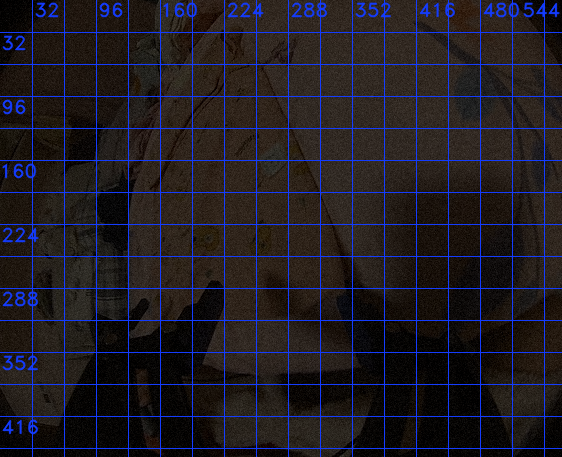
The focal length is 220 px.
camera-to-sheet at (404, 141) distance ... 9.3 cm
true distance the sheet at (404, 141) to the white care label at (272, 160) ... 9.2 cm
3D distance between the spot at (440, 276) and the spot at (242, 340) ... 16.6 cm
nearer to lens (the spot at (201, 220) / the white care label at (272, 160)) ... the white care label at (272, 160)
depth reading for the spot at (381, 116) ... 10.1 cm
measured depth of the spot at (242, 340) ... 17.4 cm
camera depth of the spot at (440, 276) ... 8.0 cm
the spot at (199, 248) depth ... 19.9 cm
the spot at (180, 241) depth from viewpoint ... 26.4 cm
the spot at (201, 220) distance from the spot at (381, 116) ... 18.5 cm
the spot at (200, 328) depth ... 7.9 cm
